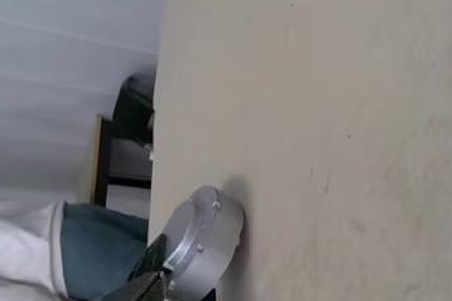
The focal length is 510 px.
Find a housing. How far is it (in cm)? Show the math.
Pixel: (199, 243)
Edge pixels: (169, 300), (223, 192)
Apparent span = √((223 − 169)² + (300 − 192)²) = 121 px
Actual span ≈ 8.6 cm
Depth = focal length × actual span ÷ apparent span = 510 × 8.6 ÷ 121 = 36.2 cm
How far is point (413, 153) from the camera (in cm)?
21.2
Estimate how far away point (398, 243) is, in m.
0.217
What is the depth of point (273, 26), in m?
0.358
